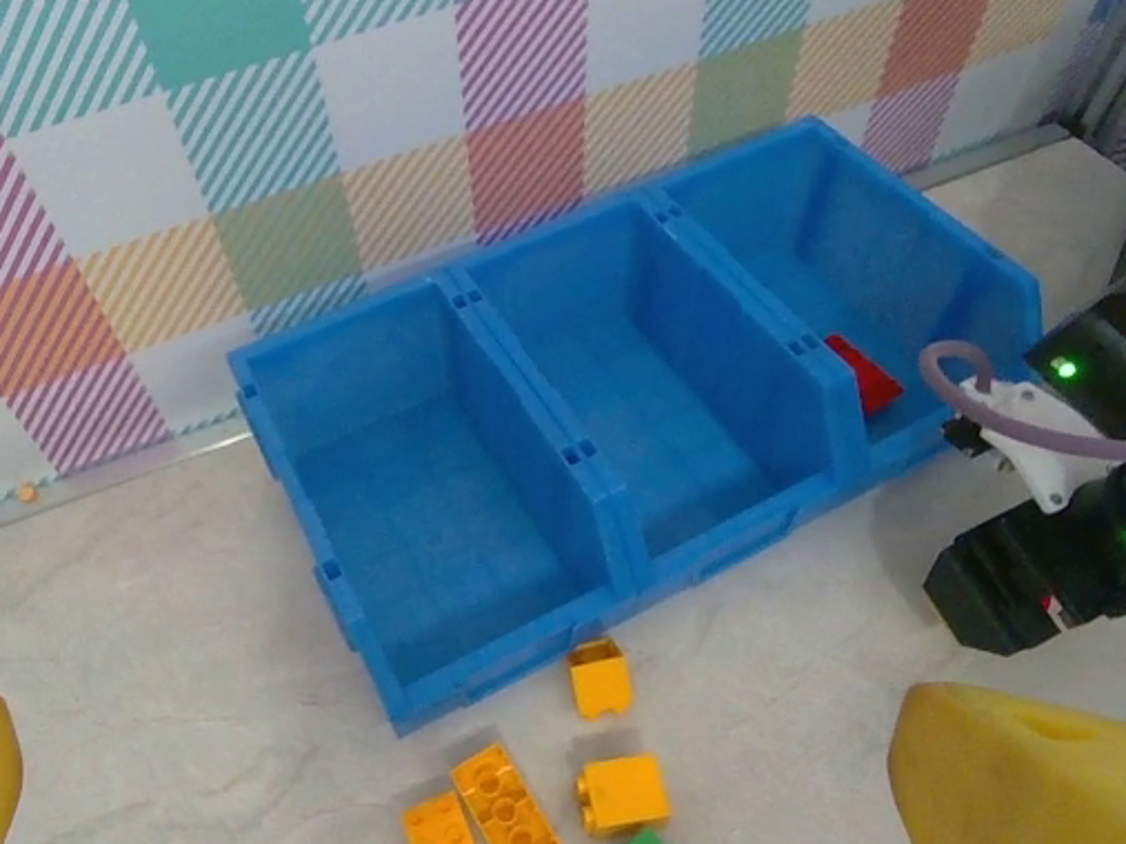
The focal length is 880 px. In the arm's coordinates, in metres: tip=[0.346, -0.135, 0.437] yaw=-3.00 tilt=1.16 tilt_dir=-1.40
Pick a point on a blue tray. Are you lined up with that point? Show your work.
Blue tray: pixel (549, 434)
Spot straight below the gripper: below the picture
Error right in the picture: about 0.036 m
Error up in the picture: about 0.267 m
Picture right, in the arm's axes = (cos(yaw), sin(yaw)) = (cos(-3.00), sin(-3.00)) = (-0.990, -0.141)
Picture up, in the arm's axes = (-sin(yaw), cos(yaw)) = (0.141, -0.990)
Move = error right * picture right + error up * picture up = 0.036 * (-0.990, -0.141) + 0.267 * (0.141, -0.990) = (0.002, -0.269) m
New position = tip + move = (0.346, -0.135) + (0.002, -0.269) = (0.348, -0.404) m
Length of the move = sqrt(0.002^2 + (-0.269)^2) = 0.269 m
Lined up (within 0.02 m)? 0.269 >= 0.02, so no
